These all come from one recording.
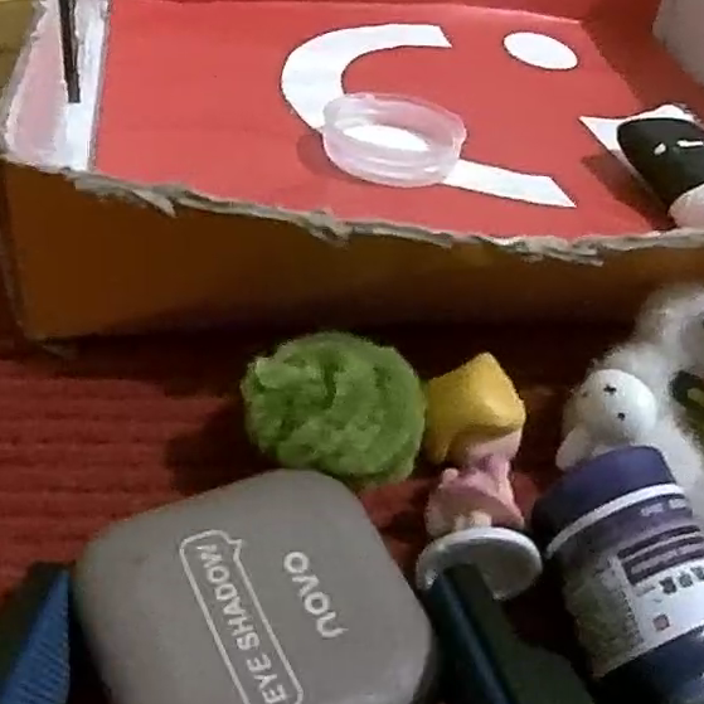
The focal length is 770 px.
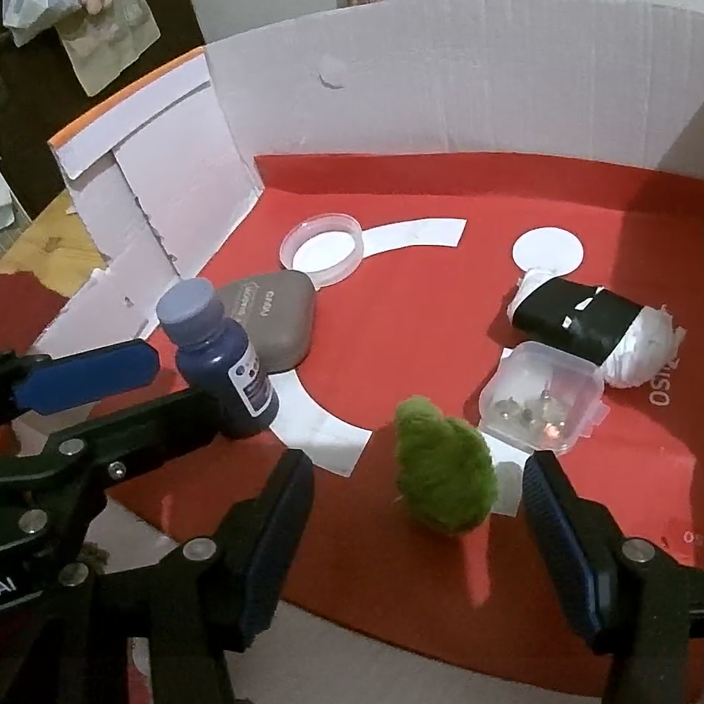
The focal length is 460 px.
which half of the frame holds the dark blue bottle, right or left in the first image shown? right
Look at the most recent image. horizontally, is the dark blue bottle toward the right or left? left
